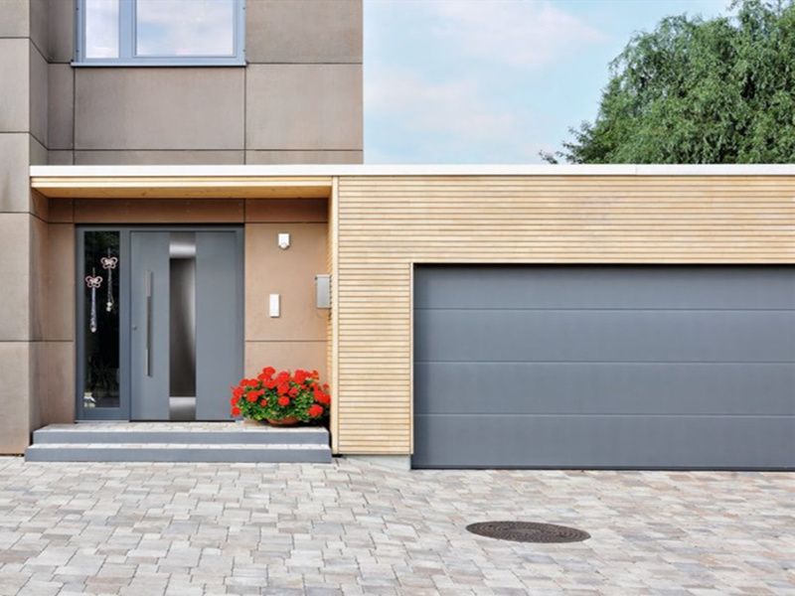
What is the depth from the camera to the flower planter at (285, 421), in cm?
1227.3
